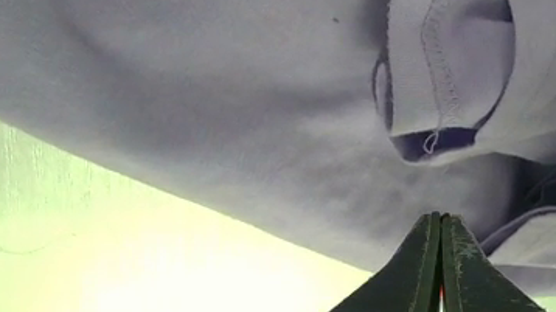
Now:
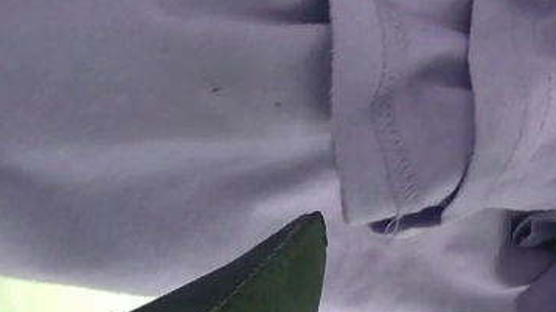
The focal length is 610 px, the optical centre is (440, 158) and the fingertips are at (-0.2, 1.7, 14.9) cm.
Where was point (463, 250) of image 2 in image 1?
[476, 207]
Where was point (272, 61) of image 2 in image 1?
out of view
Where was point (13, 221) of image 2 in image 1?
[94, 90]
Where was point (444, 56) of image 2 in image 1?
out of view
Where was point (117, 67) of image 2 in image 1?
out of view
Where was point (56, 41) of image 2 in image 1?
out of view
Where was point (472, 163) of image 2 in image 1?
[509, 84]
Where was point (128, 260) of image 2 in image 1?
[186, 148]
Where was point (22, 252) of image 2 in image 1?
[98, 122]
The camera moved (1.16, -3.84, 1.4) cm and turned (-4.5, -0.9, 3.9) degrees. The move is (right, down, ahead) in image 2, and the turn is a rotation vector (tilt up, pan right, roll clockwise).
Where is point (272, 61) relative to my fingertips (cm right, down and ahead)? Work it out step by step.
In image 1: out of view, so can't triangulate
Depth by eye: about 15.5 cm
Right of the camera = (x - centre x) * depth / focal length = (272 - 440) * 15.5 / 610 = -4.3 cm
Down from the camera = (y - centre y) * depth / focal length = (61 - 158) * 15.5 / 610 = -2.5 cm
From the fingertips = (right, down, depth) - fingertips = (-4.3, -2.5, 15.5) - (-0.2, 1.7, 14.9) = (-4.1, -4.2, 0.6) cm
Between the fingers? no
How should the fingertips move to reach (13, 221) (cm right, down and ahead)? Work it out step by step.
In image 1: (94, 90)
Lens distortion: small
With the camera's turn undone = (94, 90) rotated by (4.5, 0.9, -3.9) degrees = (98, 65)
Disparity in y = 65 - 221 = -156 px
Pixels from centre = 65 - 158 = -93 px
Depth = (focal length * move down - pixels from centre * move ahead) / disparity = (610 * (-3.84) - (-93) * 1.4) / (-156) = (-2342.4 - (-130.2)) / (-156) = -2212.2 / (-156) = 14.2 cm
Right of the camera: about -10.1 cm
Down from the camera: about 1.5 cm
From the fingertips = (right, down, depth) - fingertips = (-10.1, 1.5, 14.2) - (-0.2, 1.7, 14.9) = (-9.9, -0.2, -0.7) cm
Between the fingers? no
